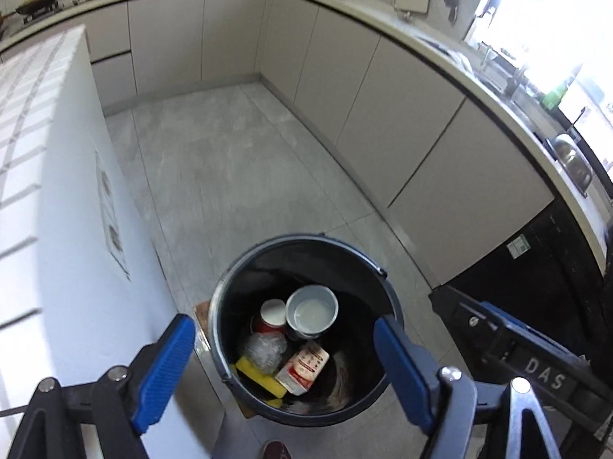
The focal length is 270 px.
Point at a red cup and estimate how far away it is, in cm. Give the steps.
Position in the image: (272, 315)
Opposite edges: (269, 299), (269, 332)
Size in the image = 332 − 299 = 33 px
Physical size ≈ 5.8 cm
Depth = focal length × physical size ÷ size in the image = 270 × 5.8 ÷ 33 = 47.5 cm
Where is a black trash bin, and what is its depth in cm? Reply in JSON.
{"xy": [218, 298], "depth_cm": 29.8}
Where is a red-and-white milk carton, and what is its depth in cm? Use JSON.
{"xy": [304, 366], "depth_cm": 43.3}
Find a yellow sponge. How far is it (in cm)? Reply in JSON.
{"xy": [258, 378], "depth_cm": 42.6}
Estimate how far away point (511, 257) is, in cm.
69.8
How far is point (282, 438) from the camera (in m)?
0.77
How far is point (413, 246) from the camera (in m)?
1.16
